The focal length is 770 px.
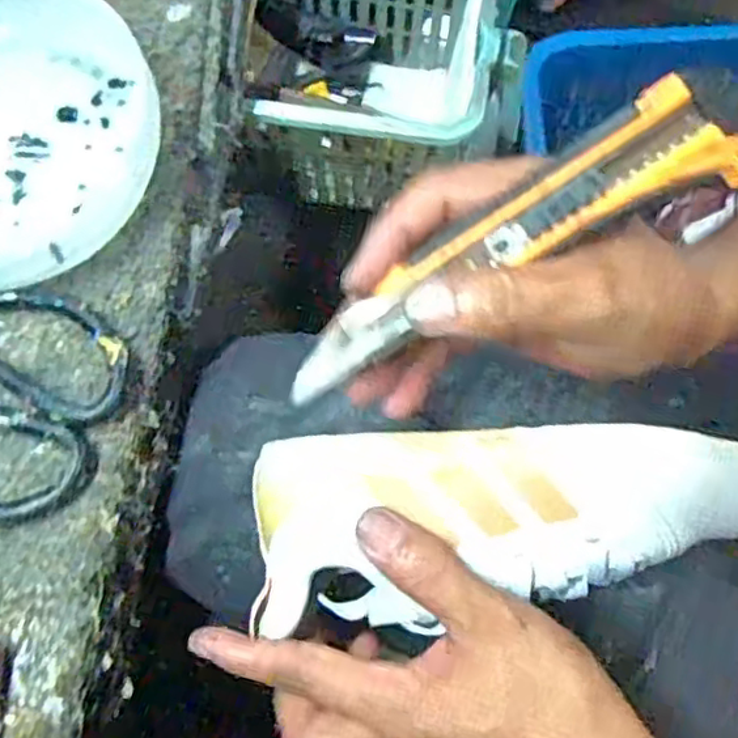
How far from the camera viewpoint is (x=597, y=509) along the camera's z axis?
0.294 metres

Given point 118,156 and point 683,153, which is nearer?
point 683,153

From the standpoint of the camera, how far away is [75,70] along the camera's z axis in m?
0.388

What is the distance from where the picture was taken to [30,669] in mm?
312

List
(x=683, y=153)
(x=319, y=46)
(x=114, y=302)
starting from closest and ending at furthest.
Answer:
(x=683, y=153), (x=114, y=302), (x=319, y=46)

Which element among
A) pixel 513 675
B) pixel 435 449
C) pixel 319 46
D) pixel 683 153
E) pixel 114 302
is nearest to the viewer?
pixel 683 153

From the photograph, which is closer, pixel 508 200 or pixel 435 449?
pixel 508 200

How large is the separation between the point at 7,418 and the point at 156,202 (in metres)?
0.122

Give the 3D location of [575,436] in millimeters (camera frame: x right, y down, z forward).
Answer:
(80, 26, 297)

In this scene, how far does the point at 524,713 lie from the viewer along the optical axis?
0.273m

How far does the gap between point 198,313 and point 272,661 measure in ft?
0.564

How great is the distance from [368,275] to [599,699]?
176 mm

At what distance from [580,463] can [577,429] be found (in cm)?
1.4

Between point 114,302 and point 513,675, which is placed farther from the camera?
point 114,302

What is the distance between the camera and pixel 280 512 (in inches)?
12.79

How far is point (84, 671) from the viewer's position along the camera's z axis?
31.5 centimetres

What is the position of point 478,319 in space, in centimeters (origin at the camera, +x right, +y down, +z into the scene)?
(3.6, -1.6, 25.0)

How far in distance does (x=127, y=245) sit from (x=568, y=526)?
0.772ft

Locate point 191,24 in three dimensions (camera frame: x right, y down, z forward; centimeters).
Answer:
(-9.3, -18.3, 41.7)

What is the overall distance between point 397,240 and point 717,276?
0.407 ft

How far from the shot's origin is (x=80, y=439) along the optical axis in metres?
0.340

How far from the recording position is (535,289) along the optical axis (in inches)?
9.81

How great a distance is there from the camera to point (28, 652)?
1.030 ft
